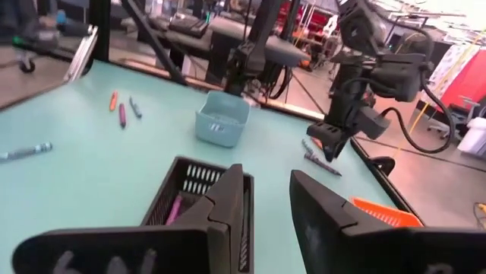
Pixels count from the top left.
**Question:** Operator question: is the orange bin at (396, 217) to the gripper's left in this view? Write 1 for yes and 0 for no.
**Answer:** 0

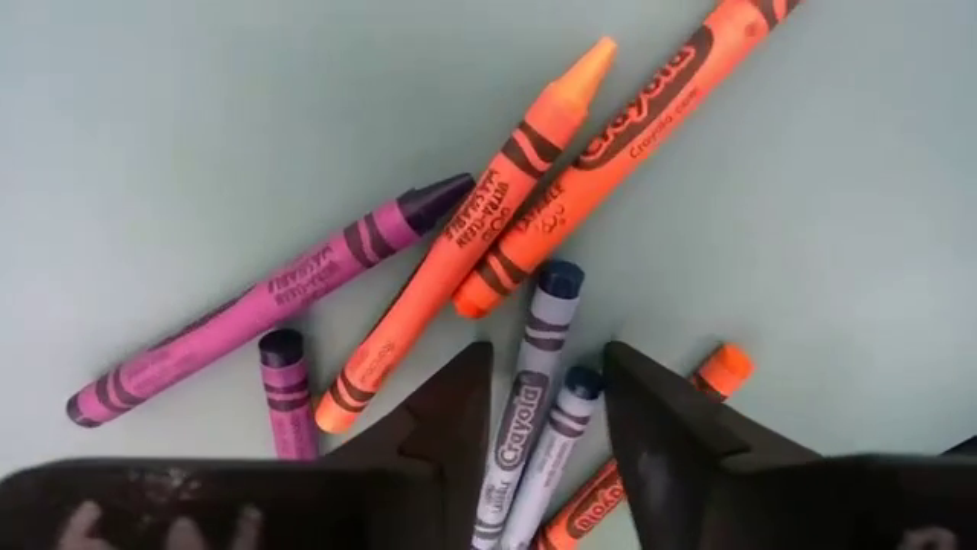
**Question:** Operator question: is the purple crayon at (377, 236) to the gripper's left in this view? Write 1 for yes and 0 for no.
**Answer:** 1

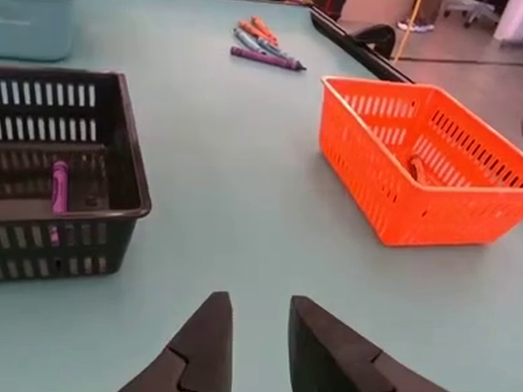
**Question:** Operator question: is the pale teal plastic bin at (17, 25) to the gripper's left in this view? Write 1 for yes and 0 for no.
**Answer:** 1

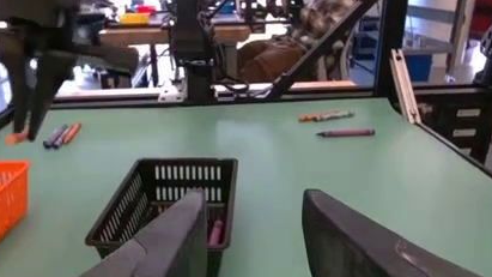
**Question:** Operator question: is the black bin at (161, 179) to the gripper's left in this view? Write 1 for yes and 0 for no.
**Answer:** 1

